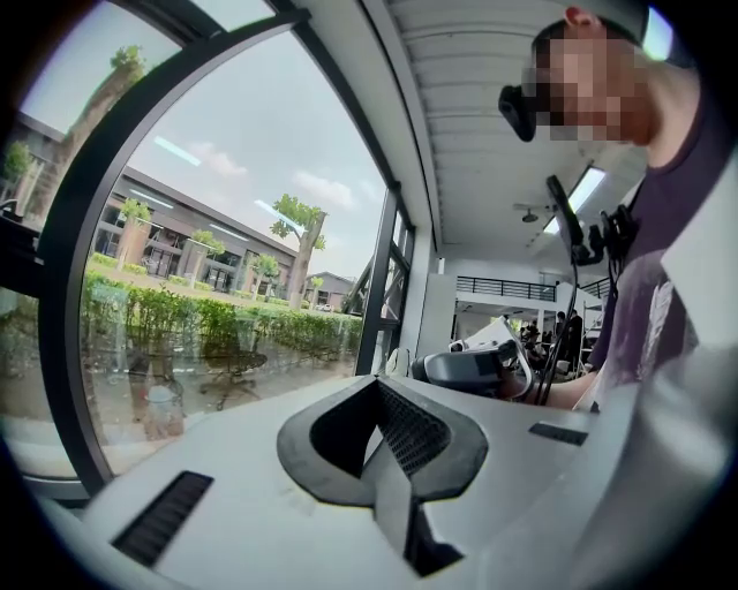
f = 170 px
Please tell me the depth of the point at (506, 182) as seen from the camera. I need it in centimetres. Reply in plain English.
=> In camera coordinates, the point at (506, 182) has a depth of 144.7 centimetres.
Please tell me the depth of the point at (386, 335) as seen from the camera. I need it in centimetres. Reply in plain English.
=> In camera coordinates, the point at (386, 335) has a depth of 199.8 centimetres.
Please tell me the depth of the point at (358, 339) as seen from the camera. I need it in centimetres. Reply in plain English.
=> In camera coordinates, the point at (358, 339) has a depth of 139.8 centimetres.
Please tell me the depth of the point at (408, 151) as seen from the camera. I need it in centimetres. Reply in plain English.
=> In camera coordinates, the point at (408, 151) has a depth of 116.0 centimetres.
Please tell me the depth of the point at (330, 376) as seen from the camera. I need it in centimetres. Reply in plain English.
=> In camera coordinates, the point at (330, 376) has a depth of 114.2 centimetres.
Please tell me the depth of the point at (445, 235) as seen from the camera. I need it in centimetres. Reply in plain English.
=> In camera coordinates, the point at (445, 235) has a depth of 284.6 centimetres.
